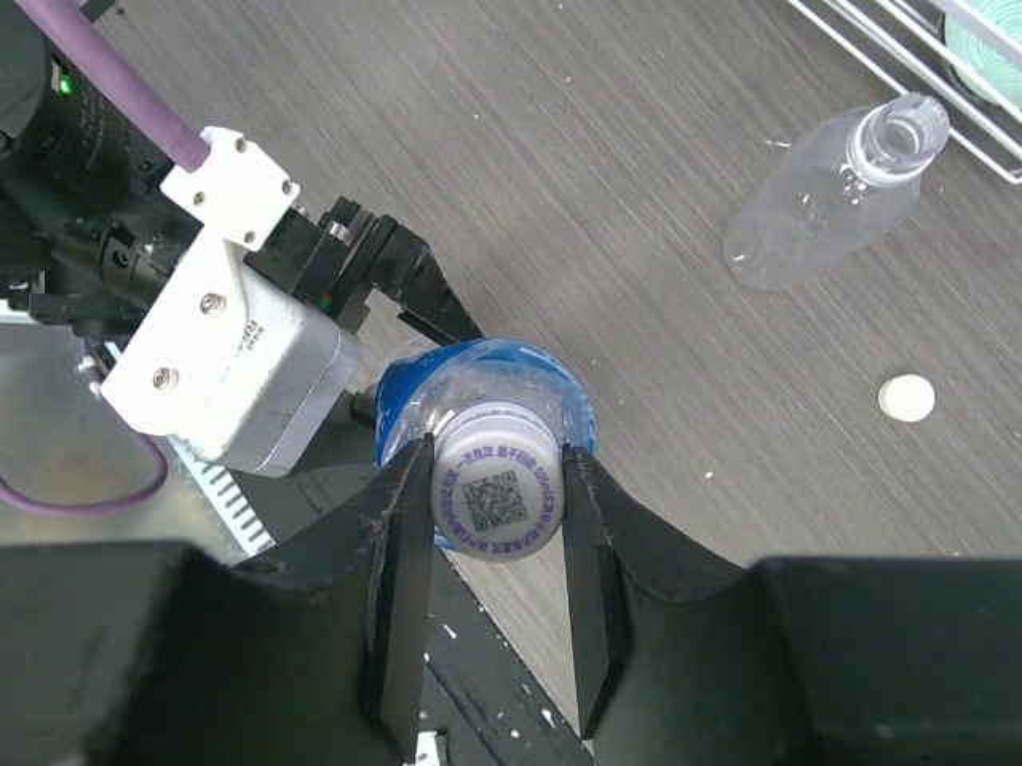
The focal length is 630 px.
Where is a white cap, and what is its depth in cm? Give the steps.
Pixel: (499, 479)
Endpoints: (498, 402), (498, 560)
Apparent size = 560 - 402 = 158 px
Physical size ≈ 3.4 cm
Depth = focal length · physical size / apparent size = 630 · 3.4 / 158 = 13.6 cm
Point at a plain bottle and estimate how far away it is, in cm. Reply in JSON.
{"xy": [842, 187], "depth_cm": 26.7}
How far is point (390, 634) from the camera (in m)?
0.081
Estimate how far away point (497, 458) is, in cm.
13.0
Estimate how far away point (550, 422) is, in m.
0.157
